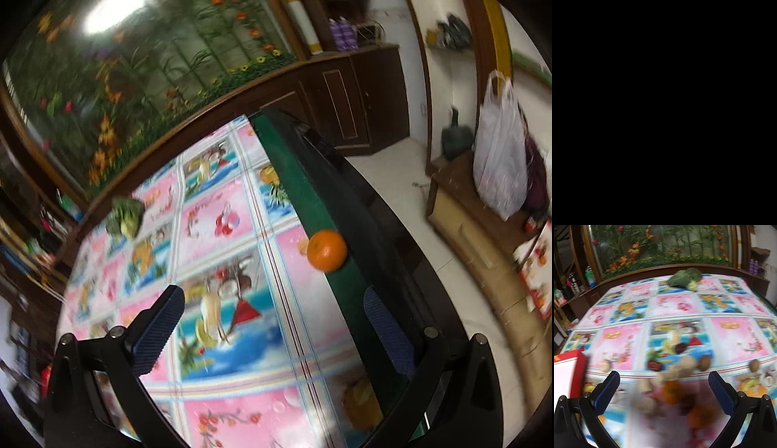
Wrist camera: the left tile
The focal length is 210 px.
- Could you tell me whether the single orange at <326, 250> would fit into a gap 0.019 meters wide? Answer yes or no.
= No
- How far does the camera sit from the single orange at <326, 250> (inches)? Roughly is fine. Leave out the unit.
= 6
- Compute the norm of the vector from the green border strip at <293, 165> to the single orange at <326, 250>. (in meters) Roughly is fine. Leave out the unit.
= 0.17
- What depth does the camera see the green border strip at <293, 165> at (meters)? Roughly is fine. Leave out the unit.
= 0.30
